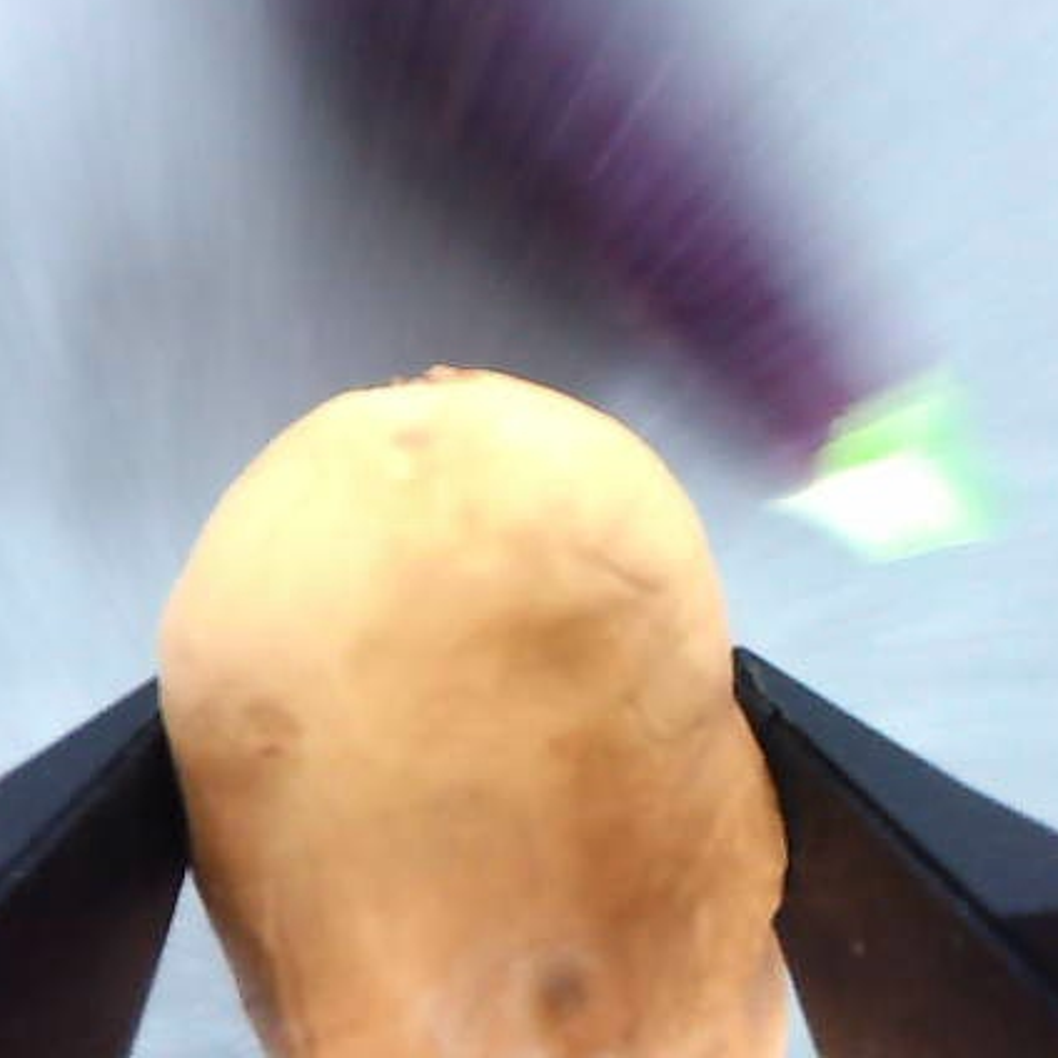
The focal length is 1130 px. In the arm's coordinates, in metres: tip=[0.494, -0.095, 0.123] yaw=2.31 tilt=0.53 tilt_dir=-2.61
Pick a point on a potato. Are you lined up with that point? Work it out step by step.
Potato: pixel (465, 709)
Where the gripper would land: (467, 690)
Error right in the image ≈ -0.004 m
Error up in the image ≈ 0.000 m
Image right, in the arm's axes = (cos(yaw), sin(yaw)) = (cos(2.31), sin(2.31)) = (-0.674, 0.739)
Image up, in the arm's axes = (-sin(yaw), cos(yaw)) = (-0.739, -0.674)
Move = error right × image right + error up × image up = -0.004 × (-0.674, 0.739) + 0.000 × (-0.739, -0.674) = (0.003, -0.003) m
Goal = tip + move = (0.494, -0.095) + (0.003, -0.003) = (0.497, -0.098) m
Distance to move = √(0.003² + (-0.003)²) = 0.004 m
Lined up (within 0.02 m)? 0.004 < 0.02, so yes
